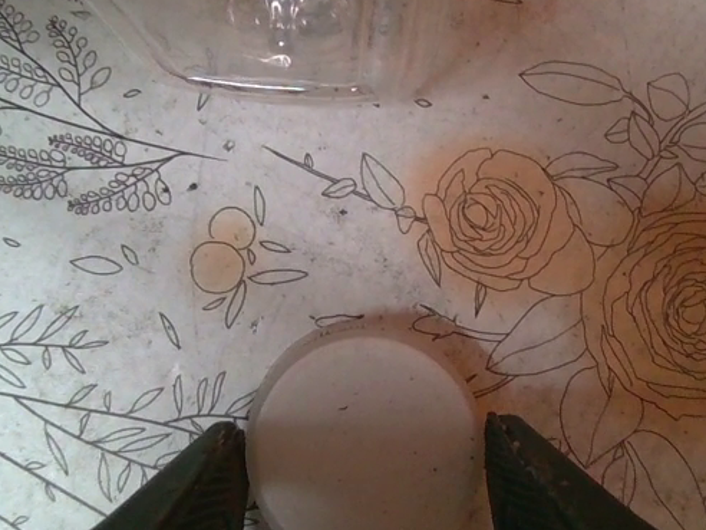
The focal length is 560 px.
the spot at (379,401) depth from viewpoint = 92 mm
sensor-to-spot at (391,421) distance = 92 mm
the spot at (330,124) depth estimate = 105 mm
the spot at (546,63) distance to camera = 107 mm
